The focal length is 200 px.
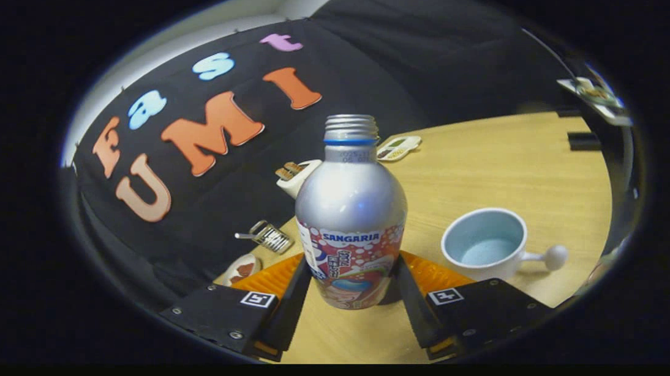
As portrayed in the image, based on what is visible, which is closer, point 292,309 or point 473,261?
point 292,309

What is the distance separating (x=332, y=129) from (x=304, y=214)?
0.052 metres

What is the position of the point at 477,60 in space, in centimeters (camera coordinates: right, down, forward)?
(42.3, -44.3, 36.2)

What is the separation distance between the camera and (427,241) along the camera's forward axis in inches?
9.89

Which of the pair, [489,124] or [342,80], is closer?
[489,124]

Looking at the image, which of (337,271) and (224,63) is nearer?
(337,271)

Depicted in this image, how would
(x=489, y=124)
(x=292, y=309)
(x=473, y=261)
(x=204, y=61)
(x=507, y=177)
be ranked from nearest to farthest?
(x=292, y=309) < (x=473, y=261) < (x=507, y=177) < (x=489, y=124) < (x=204, y=61)

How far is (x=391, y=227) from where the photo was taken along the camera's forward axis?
0.098 metres

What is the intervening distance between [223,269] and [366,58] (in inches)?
46.04

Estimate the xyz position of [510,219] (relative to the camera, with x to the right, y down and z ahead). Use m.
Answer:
(0.152, 0.032, 0.123)

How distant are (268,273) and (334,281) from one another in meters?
0.041

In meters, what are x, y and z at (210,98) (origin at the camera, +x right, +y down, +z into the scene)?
(-0.440, -0.357, 0.537)

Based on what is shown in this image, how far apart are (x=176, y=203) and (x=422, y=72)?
3.454 feet

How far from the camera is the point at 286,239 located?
50.0cm

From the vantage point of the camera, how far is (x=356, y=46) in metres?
0.660

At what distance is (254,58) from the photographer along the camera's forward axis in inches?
21.74

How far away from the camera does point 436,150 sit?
411 millimetres

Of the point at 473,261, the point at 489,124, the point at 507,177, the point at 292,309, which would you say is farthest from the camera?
the point at 489,124

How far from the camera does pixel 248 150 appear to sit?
2.049ft

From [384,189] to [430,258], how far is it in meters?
0.192

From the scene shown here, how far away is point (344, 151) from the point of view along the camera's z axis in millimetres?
99

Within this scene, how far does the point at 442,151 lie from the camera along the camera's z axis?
0.391m

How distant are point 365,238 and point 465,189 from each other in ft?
0.845
